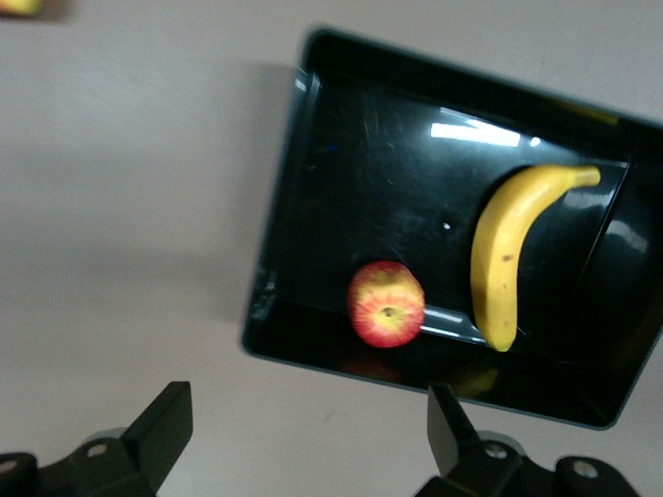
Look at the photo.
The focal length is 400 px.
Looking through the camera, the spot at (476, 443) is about 11.1 cm away.
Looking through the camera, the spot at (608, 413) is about 34.8 cm away.
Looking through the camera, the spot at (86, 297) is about 40.7 cm away.
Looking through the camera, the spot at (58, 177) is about 37.3 cm away.
